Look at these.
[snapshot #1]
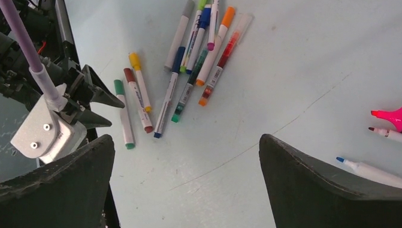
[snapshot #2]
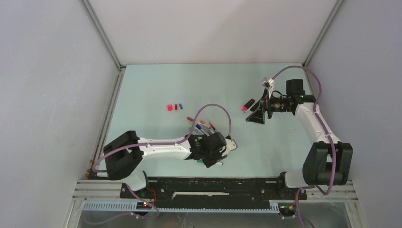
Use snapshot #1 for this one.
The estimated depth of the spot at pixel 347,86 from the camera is 29.4 cm.
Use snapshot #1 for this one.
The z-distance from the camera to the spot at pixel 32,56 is 16.0 cm.
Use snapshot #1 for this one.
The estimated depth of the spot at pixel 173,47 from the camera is 39.2 cm.
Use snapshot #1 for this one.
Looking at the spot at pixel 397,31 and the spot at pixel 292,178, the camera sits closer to the spot at pixel 292,178.
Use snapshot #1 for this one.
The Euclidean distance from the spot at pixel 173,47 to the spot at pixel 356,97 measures 25.0 cm.
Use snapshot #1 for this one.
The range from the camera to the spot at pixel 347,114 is 28.7 cm.
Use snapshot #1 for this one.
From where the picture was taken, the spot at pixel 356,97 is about 28.7 cm away.
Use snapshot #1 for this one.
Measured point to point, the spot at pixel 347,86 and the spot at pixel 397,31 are 7.7 cm apart.
